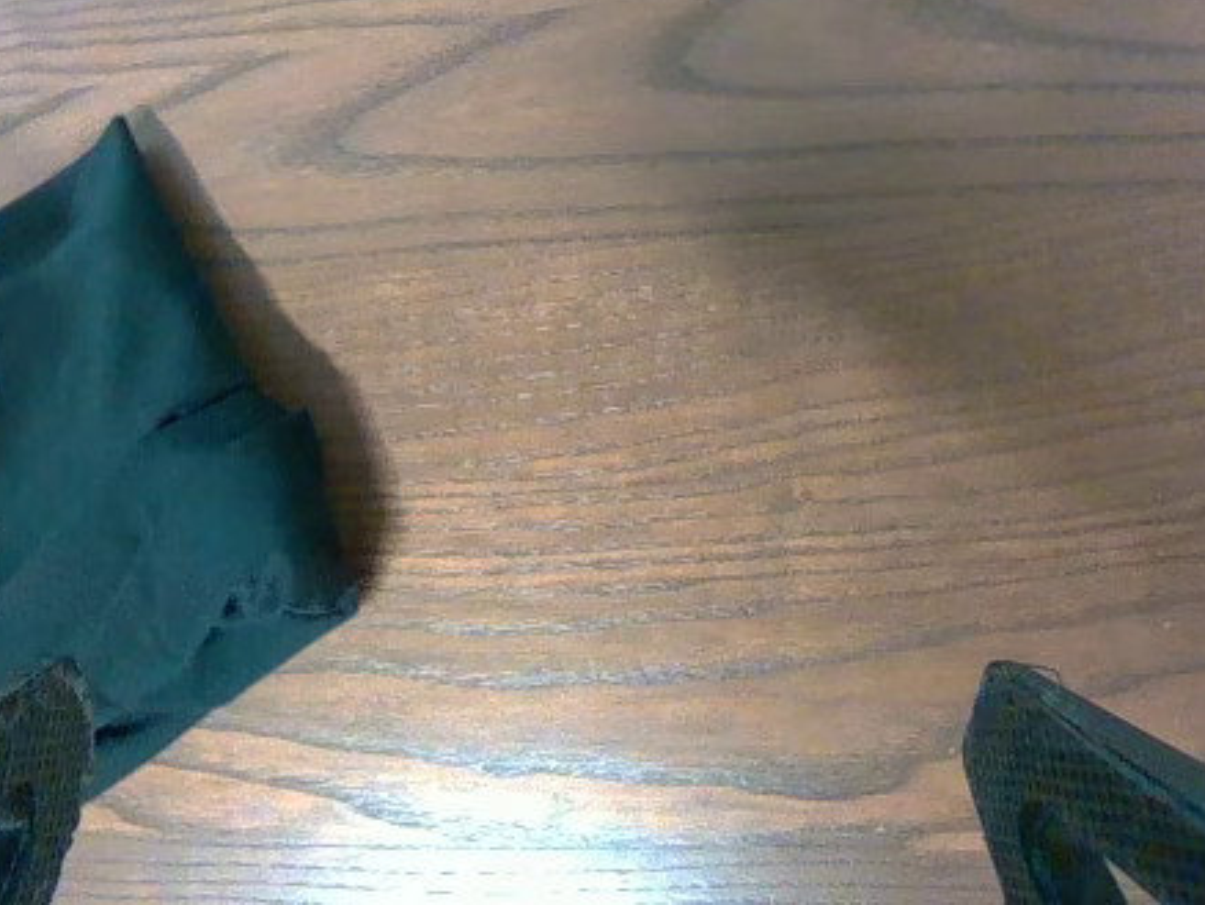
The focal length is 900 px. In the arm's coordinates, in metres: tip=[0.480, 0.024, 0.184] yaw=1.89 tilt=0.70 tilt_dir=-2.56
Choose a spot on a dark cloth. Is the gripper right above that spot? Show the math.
Dark cloth: pixel (23, 391)
Where the gripper would land: (660, 664)
Gap right in the image: about -0.231 m
Gap up in the image: about 0.095 m
Image right, in the arm's axes = (cos(yaw), sin(yaw)) = (cos(1.89), sin(1.89)) = (-0.314, 0.949)
Image up, in the arm's axes = (-sin(yaw), cos(yaw)) = (-0.949, -0.314)
Move = gap right * image right + gap up * image up = -0.231 * (-0.314, 0.949) + 0.095 * (-0.949, -0.314) = (-0.018, -0.249) m
Goal = tip + move = (0.480, 0.024) + (-0.018, -0.249) = (0.462, -0.225) m
Length of the move = sqrt((-0.018)^2 + (-0.249)^2) = 0.250 m
Lined up (within 0.02 m)? 0.250 >= 0.02, so no
